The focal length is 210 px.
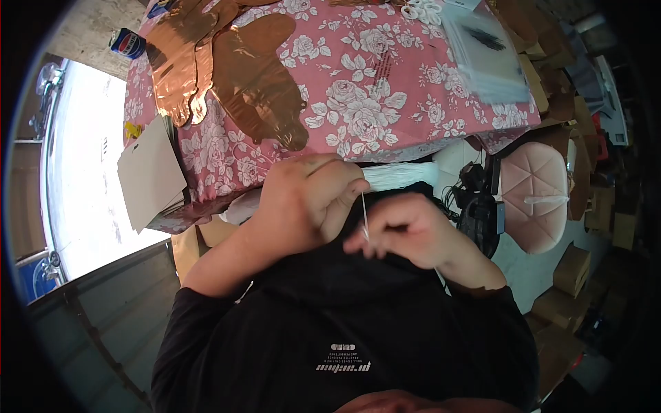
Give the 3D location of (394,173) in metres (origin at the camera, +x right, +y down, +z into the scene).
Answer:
(0.145, -0.063, 0.487)

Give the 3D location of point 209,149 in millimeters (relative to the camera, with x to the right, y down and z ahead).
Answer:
(-208, -84, 303)

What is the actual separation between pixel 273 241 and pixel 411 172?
0.392 metres

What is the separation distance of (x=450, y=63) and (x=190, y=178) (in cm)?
51.6

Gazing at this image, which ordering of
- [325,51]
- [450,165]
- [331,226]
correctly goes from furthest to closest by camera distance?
[450,165]
[325,51]
[331,226]

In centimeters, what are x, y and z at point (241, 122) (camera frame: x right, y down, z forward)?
(-14.8, -12.3, 29.9)

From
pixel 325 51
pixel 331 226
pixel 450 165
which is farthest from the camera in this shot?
pixel 450 165

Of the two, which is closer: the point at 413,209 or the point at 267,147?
the point at 413,209

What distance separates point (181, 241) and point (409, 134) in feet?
3.422

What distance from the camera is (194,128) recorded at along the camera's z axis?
298 millimetres

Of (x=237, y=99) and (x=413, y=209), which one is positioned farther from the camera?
(x=237, y=99)

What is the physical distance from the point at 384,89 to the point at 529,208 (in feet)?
2.372

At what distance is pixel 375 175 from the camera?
0.493 metres

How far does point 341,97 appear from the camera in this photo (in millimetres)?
301

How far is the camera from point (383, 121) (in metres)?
0.303

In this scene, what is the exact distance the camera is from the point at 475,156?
2.130 ft

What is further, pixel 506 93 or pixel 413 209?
pixel 506 93

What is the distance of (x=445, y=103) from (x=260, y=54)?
12.96 inches

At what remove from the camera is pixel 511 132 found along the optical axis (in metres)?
0.403

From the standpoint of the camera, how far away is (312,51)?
290 millimetres

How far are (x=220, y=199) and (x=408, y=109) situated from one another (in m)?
0.429

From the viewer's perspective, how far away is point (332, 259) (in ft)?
0.923

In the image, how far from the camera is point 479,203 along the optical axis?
67.7 centimetres
